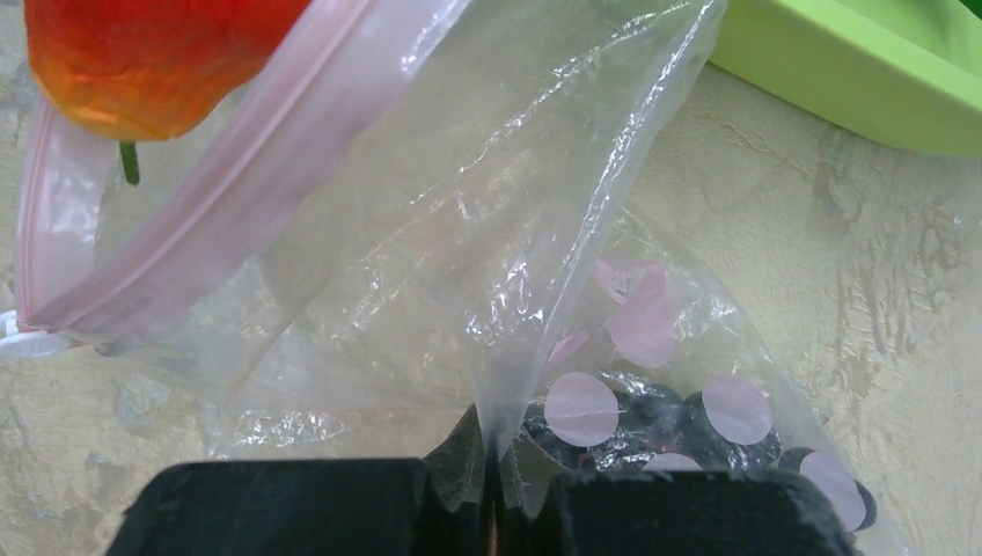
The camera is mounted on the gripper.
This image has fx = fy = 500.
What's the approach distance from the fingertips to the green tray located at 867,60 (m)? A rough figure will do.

0.06m

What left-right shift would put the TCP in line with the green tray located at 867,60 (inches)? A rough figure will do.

4in right

